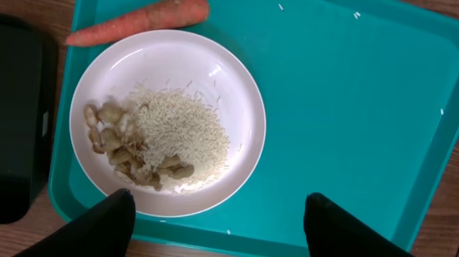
To land the fingertips on the carrot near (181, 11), translate the gripper 33 mm to the left, 44 mm up and 175 mm forward.
